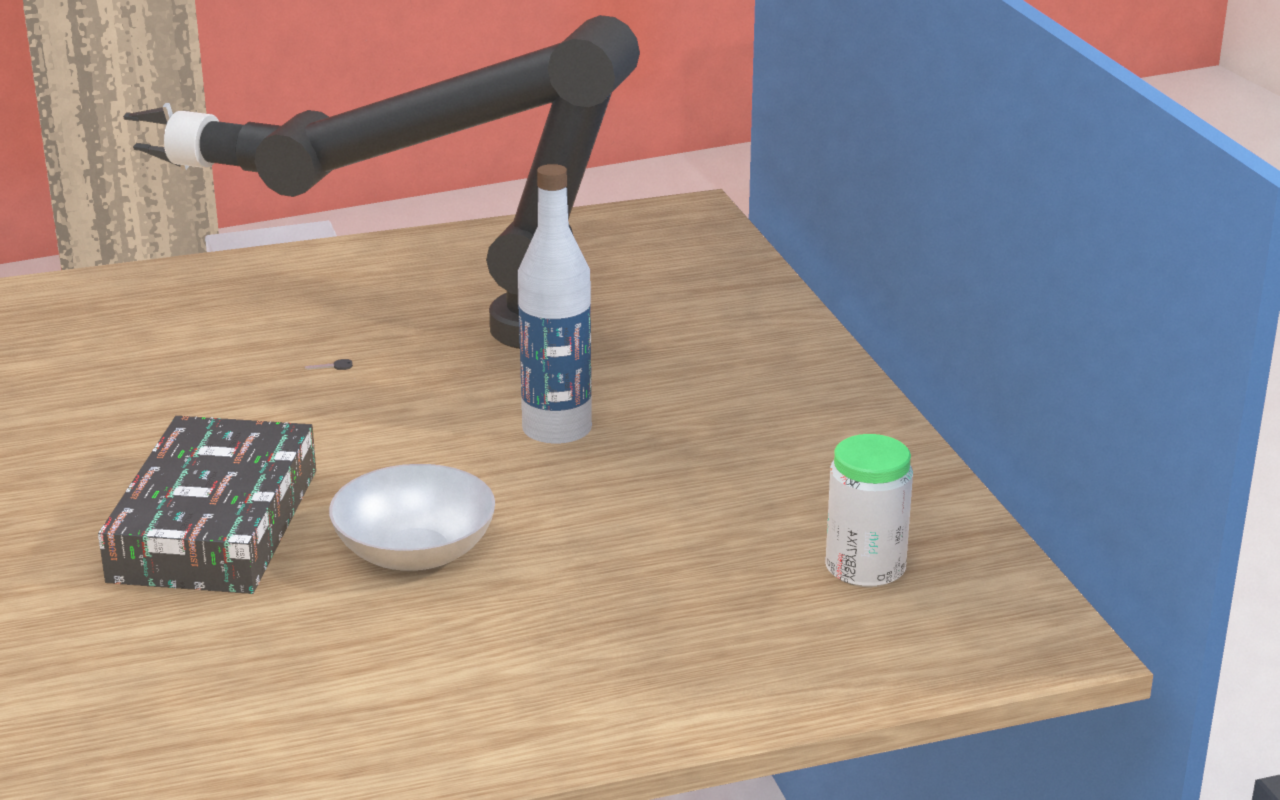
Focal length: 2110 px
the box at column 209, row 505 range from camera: 205 cm.
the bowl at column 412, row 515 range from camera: 213 cm.
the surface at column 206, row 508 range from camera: 204 cm.
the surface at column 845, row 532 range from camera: 200 cm.
